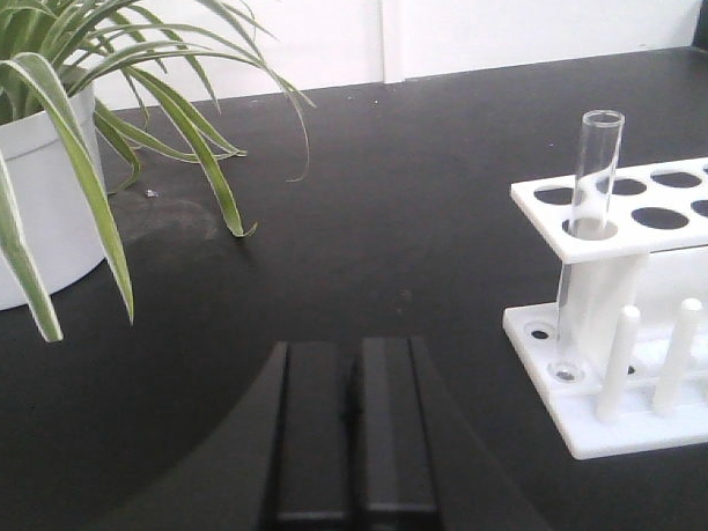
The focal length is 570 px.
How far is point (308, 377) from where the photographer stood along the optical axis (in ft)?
0.34

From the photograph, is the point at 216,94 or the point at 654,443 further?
the point at 216,94

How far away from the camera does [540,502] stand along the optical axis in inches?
9.95

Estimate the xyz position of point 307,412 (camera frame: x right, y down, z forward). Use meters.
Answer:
(-0.008, 0.024, 0.095)

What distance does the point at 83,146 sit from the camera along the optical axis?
27.8 centimetres

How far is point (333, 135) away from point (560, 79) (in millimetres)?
321

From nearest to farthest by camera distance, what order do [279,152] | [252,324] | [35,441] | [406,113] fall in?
[35,441] → [252,324] → [279,152] → [406,113]

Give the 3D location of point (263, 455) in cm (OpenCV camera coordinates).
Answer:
(-1.2, 2.6, 7.9)

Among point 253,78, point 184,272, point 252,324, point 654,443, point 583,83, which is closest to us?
point 654,443

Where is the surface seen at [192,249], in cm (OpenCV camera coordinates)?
(-12.8, -1.3, 45.0)

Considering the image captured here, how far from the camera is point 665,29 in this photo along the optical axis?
0.80m

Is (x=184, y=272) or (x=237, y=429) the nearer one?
(x=237, y=429)

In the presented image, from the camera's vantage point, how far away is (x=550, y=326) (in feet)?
1.11

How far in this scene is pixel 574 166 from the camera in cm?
52.6

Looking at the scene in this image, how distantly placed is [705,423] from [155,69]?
2.338ft

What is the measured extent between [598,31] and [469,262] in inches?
22.21

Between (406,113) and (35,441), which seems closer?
(35,441)

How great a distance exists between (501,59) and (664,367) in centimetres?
62.6

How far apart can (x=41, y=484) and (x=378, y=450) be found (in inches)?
10.29

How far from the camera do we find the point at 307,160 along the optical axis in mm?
581

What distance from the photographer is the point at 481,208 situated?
0.47 meters

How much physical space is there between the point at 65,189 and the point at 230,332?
15.2 centimetres

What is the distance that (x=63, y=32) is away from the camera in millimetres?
385
